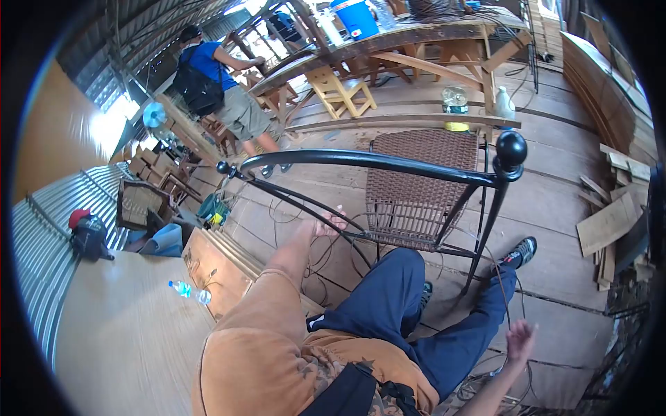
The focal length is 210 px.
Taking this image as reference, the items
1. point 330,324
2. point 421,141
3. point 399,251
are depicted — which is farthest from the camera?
point 421,141

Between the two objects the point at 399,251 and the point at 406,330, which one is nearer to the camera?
the point at 399,251

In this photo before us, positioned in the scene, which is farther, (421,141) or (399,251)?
(421,141)

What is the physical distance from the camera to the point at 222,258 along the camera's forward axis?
109.4 centimetres

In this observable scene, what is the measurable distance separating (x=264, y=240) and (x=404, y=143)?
3.964 feet

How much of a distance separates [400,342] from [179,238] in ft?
5.734

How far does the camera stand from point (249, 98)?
133.6cm

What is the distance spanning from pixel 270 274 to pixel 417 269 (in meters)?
0.364

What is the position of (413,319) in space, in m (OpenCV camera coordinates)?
(0.282, 0.397, 0.705)

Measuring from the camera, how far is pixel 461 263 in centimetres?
82.7

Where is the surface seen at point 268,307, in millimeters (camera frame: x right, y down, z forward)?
(-90, 117, 242)

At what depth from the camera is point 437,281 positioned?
83.5cm

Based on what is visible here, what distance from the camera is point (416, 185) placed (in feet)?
1.929

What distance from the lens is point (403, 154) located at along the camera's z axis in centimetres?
65.2

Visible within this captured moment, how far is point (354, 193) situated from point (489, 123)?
93.0cm

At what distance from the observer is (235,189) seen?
2.270 meters

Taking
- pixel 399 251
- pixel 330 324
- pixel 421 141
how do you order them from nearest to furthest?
pixel 330 324 → pixel 399 251 → pixel 421 141

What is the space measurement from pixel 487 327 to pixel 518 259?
41.4 cm

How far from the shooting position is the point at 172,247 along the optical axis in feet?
4.369

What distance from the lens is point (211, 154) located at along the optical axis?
248.6 cm

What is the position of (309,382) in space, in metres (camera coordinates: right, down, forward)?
(-0.029, 0.165, 0.161)

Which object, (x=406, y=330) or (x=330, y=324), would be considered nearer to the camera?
(x=330, y=324)

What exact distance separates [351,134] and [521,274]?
1520mm
